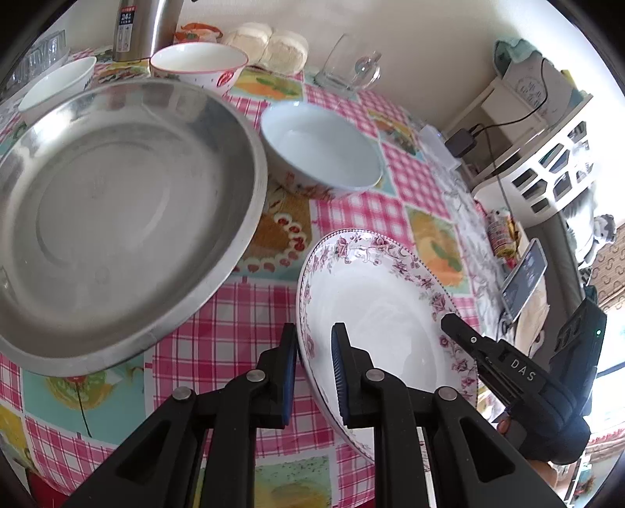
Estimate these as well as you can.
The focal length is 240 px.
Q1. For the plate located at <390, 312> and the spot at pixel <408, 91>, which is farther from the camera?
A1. That's the spot at pixel <408, 91>.

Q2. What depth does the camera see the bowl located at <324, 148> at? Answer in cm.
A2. The depth is 21.5 cm.

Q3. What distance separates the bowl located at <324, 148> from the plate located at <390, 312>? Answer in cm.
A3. approx 16.5 cm

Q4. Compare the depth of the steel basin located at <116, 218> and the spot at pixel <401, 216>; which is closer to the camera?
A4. Looks like the steel basin located at <116, 218>.

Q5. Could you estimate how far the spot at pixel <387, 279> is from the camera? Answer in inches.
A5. It's roughly 7.7 in from the lens.

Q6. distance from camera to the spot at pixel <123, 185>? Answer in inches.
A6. Looks like 4.7 in.

